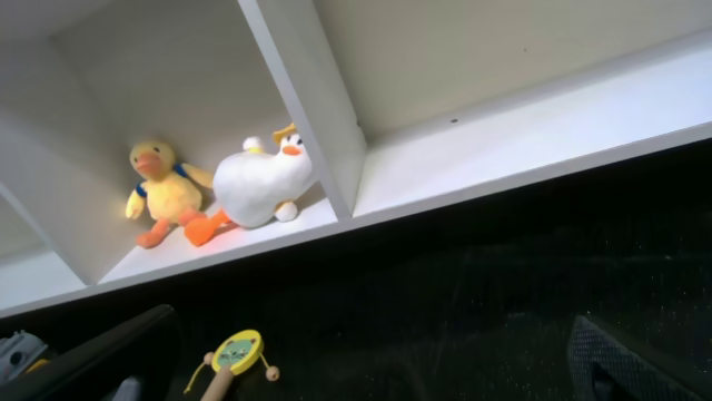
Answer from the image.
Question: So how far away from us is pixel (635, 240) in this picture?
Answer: 29.3 centimetres

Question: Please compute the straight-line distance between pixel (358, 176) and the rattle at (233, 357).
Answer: 21.2 centimetres

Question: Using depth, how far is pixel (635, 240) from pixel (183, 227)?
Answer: 46.8 centimetres

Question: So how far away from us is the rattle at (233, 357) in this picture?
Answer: 33.9 centimetres

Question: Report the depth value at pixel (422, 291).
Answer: 33.5 centimetres

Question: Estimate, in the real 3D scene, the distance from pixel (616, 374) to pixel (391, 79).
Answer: 41.8 centimetres

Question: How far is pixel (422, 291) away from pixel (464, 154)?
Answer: 13.5 centimetres

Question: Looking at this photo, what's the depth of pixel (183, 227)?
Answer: 45.0 centimetres

